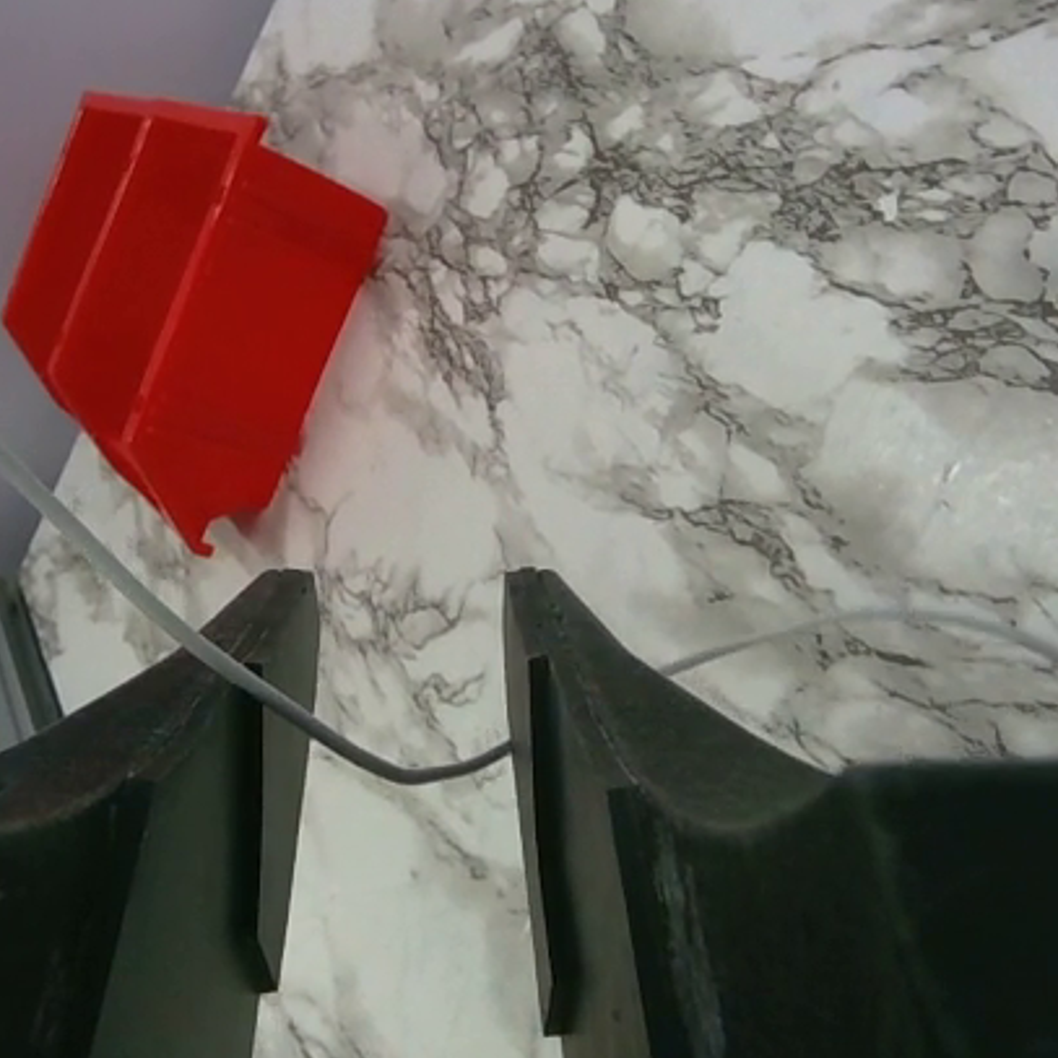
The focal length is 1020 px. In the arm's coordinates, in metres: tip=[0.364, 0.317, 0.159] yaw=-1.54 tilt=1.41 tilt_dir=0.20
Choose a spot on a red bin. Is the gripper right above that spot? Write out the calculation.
Red bin: at (193, 271)
Spot straight below the gripper: (871, 727)
Offset right in the image ~ -0.199 m
Offset up in the image ~ 0.199 m
Image right, in the arm's axes = (cos(yaw), sin(yaw)) = (cos(-1.54), sin(-1.54)) = (0.031, -1.000)
Image up, in the arm's axes = (-sin(yaw), cos(yaw)) = (1.000, 0.031)
Move = offset right * image right + offset up * image up = -0.199 * (0.031, -1.000) + 0.199 * (1.000, 0.031) = (0.193, 0.205) m
Target = tip + move = (0.364, 0.317) + (0.193, 0.205) = (0.557, 0.522) m
Distance to move = sqrt(0.193**2 + 0.205**2) = 0.282 m
Lined up (within 0.02 m)? 0.282 >= 0.02, so no
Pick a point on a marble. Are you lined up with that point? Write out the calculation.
Marble: at (822, 170)
Spot straight below the gripper: (871, 727)
Offset right in the image ~ 0.020 m, after correcting for the viewing angle (in raw pixels, the point is left of the landing spot)
Offset up in the image ~ 0.151 m
Image right, in the arm's axes = (cos(yaw), sin(yaw)) = (cos(-1.54), sin(-1.54)) = (0.031, -1.000)
Image up, in the arm's axes = (-sin(yaw), cos(yaw)) = (1.000, 0.031)
Move = offset right * image right + offset up * image up = 0.020 * (0.031, -1.000) + 0.151 * (1.000, 0.031) = (0.152, -0.015) m
Target = tip + move = (0.364, 0.317) + (0.152, -0.015) = (0.516, 0.302) m
Distance to move = sqrt(0.152**2 + (-0.015)**2) = 0.153 m
Lined up (within 0.02 m)? 0.153 >= 0.02, so no
